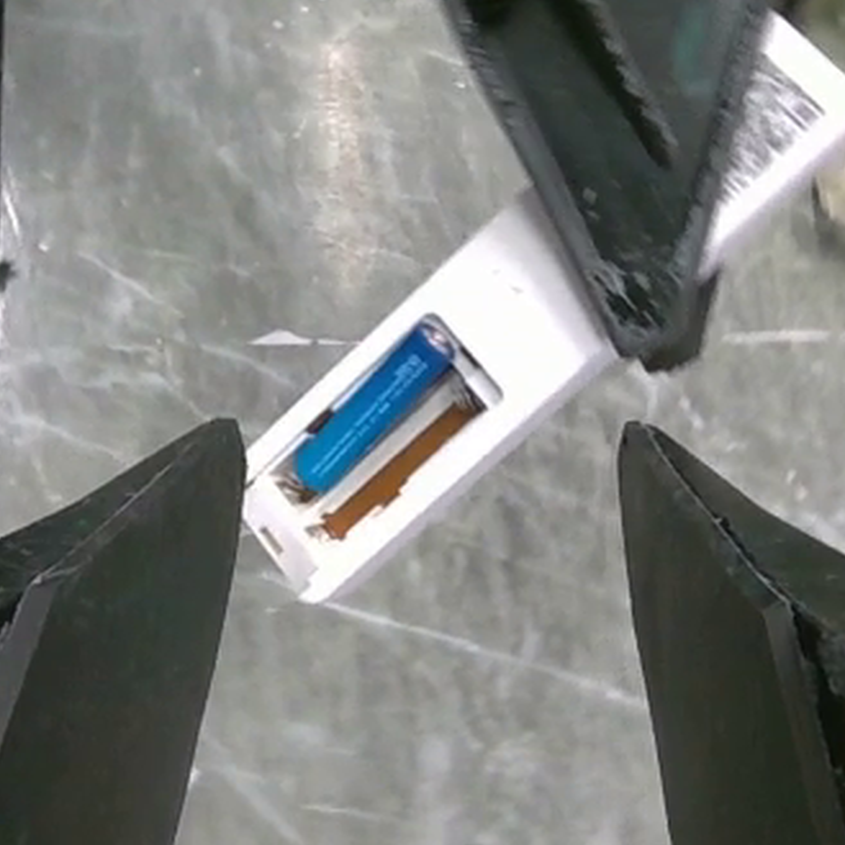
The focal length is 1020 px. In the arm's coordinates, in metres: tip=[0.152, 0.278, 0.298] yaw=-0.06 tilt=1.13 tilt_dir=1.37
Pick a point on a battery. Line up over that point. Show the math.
Battery: at (422, 358)
Spot straight below the gripper: (351, 485)
Gap right in the picture ≈ 0.011 m
Gap up in the picture ≈ 0.024 m
Picture right, in the arm's axes = (cos(yaw), sin(yaw)) = (cos(-0.06), sin(-0.06)) = (0.998, -0.060)
Picture up, in the arm's axes = (-sin(yaw), cos(yaw)) = (0.060, 0.998)
Move = gap right · picture right + gap up · picture up = 0.011 · (0.998, -0.060) + 0.024 · (0.060, 0.998) = (0.012, 0.023) m
New position = tip + move = (0.152, 0.278) + (0.012, 0.023) = (0.164, 0.301) m
Distance to move = √(0.012² + 0.023²) = 0.026 m
Lined up to begin with (within 0.02 m)? 0.026 ≥ 0.02, so no
